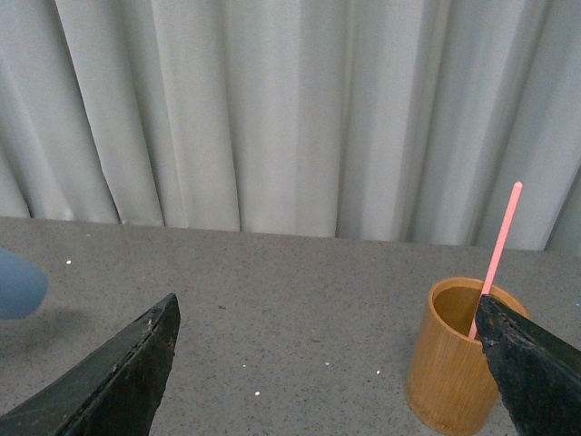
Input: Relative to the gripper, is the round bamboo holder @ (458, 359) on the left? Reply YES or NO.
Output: NO
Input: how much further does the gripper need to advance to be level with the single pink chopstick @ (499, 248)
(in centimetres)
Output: about 19.1 cm
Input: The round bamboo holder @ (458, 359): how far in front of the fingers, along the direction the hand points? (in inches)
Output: about 4.8 in
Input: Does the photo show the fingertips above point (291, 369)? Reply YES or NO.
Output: YES
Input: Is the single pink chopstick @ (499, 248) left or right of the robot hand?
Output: right
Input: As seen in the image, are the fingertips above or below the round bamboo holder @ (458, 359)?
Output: above
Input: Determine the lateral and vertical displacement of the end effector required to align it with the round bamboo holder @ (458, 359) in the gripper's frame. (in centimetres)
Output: right: 12.8 cm; down: 17.2 cm
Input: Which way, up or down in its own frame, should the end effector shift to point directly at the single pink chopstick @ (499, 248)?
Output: down
